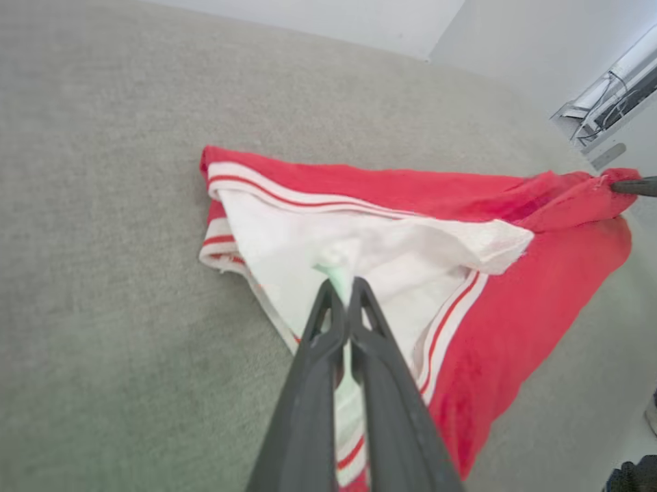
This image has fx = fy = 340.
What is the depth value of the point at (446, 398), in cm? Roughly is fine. 17 cm
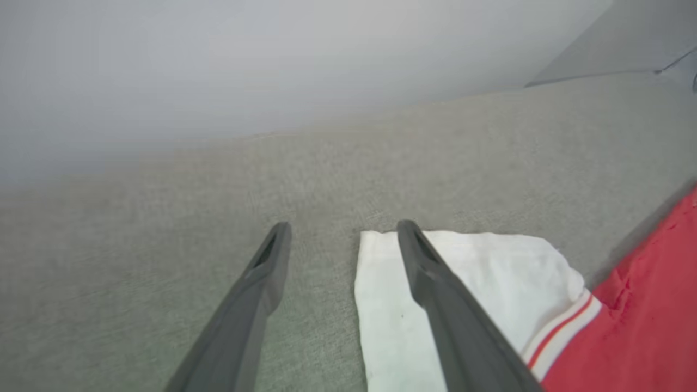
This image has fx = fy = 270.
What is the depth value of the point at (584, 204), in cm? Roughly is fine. 27 cm
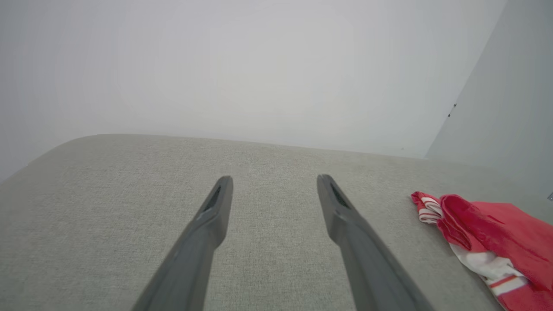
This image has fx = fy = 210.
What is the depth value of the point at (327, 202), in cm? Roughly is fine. 9 cm
